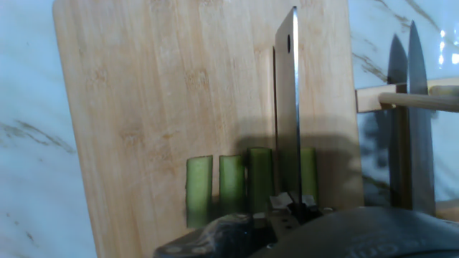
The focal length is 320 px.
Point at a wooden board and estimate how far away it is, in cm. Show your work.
Location: (166, 59)
Opposite edges: (74, 130), (355, 107)
Size in pixels = sqrt((355 - 74)^2 + (130 - 107)^2) = 282 px
Actual size: about 23.2 cm
Distance = focal length * actual size / size in pixels = 320 * 23.2 / 282 = 26.3 cm
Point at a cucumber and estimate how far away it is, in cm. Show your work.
Location: (198, 186)
Opposite edges: (185, 191), (210, 192)
Size in pixels = sqrt((210 - 185)^2 + (192 - 191)^2) = 25 px
Actual size: about 2.1 cm
Distance = focal length * actual size / size in pixels = 320 * 2.1 / 25 = 26.9 cm
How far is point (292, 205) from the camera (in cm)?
16.4
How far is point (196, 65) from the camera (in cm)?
26.5
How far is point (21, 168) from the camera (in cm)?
29.3
